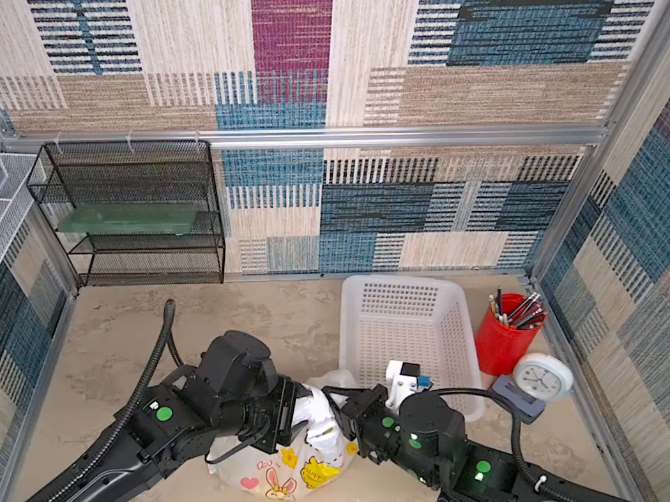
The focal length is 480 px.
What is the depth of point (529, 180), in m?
1.074
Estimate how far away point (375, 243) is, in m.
1.212
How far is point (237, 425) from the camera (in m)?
0.564
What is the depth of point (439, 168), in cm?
105.0
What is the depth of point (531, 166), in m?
1.049
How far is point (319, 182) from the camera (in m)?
1.074
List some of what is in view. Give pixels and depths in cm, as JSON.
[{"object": "green board on shelf", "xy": [105, 219], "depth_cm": 98.9}, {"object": "white round clock", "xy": [547, 377], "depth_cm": 96.2}, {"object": "red pen cup", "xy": [504, 349], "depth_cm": 98.7}, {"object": "pens in cup", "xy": [529, 313], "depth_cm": 97.0}, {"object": "black wire mesh shelf", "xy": [129, 209], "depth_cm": 108.2}]
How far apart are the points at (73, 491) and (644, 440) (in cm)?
99.1
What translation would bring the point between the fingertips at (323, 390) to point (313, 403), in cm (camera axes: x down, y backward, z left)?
1.2, 5.0, 1.7
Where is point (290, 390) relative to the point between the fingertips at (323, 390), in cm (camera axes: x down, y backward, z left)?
-1.4, 10.5, 5.0
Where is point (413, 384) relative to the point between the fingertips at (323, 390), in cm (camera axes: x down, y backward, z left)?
-1.3, 3.5, -12.7
